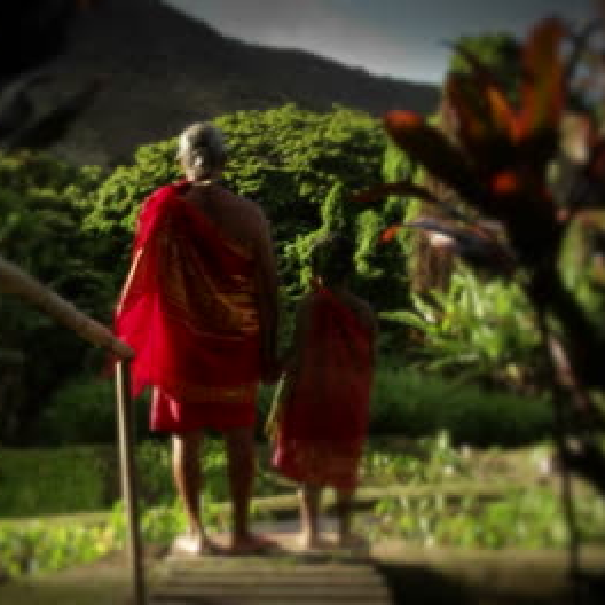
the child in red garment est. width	0.33m
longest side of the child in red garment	1.16m
